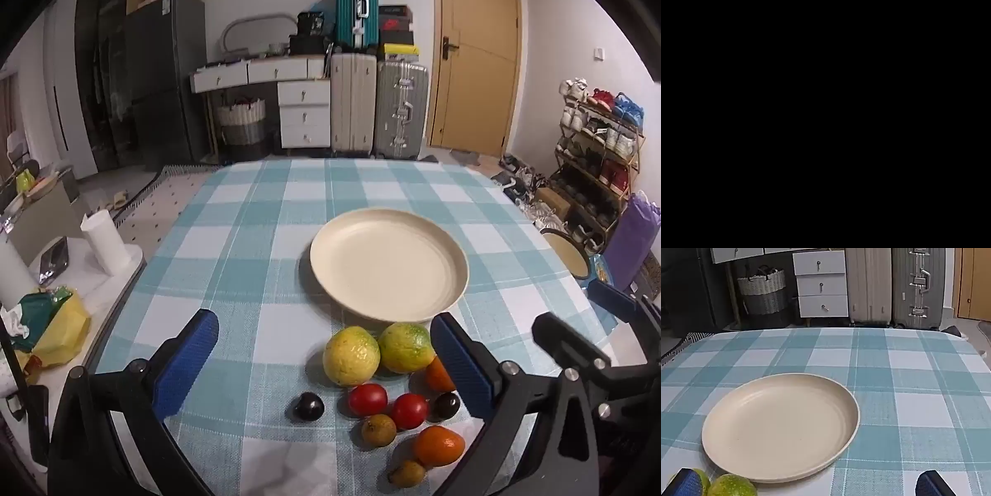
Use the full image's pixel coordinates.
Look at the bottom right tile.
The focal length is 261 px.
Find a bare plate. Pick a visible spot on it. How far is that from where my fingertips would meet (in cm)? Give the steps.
Where the fingertips would meet: at (811, 473), depth ≈ 12.9 cm
Bare plate: at (780, 426), depth ≈ 38.3 cm
Forward = object depth - fingertip depth = 38.3 - 12.9 = 25.4 cm
Right of the fingertips ≈ -4.4 cm
Down from the fingertips ≈ 0.0 cm
Distance = √(forward² + right² + down²) = √(25.4² + (-4.4)² + 0.0²) = 25.8 cm
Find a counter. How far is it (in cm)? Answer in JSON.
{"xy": [924, 379], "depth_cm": 44.5}
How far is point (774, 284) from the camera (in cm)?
211.5
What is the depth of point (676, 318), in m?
2.570
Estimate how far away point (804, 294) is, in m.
2.086
